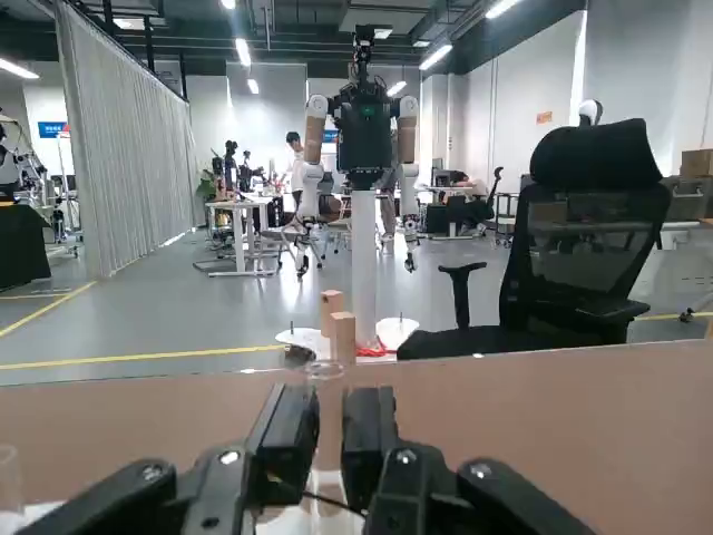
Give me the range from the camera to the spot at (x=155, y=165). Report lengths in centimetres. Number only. 606.6
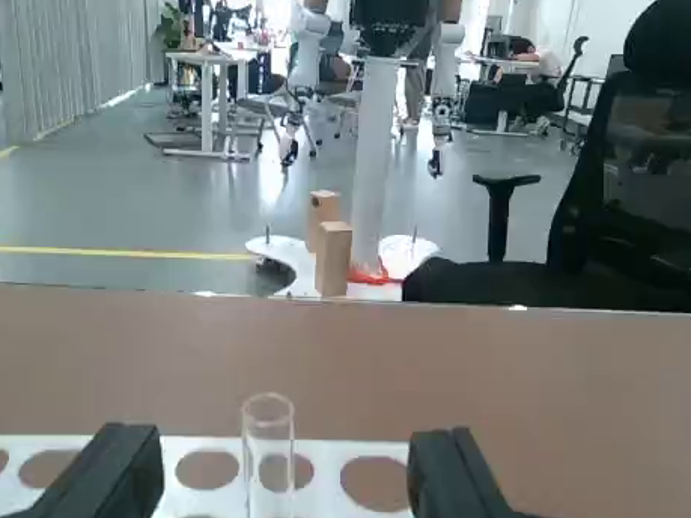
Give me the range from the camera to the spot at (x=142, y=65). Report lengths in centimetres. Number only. 747.6
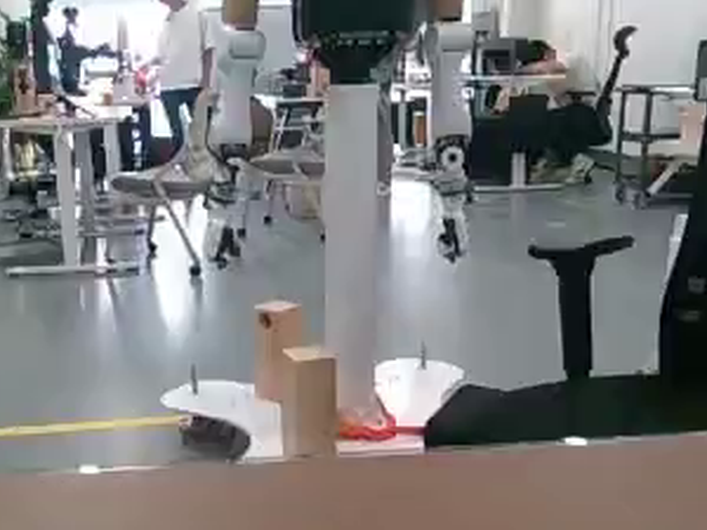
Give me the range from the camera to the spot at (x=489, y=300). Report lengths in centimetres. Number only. 399.8
